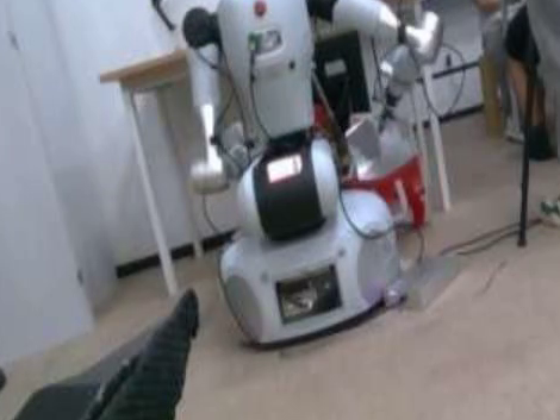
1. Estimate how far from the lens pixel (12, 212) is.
roughly 7.2 feet
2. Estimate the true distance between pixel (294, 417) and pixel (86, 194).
roughly 5.2 feet
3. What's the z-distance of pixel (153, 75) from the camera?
roughly 7.2 feet
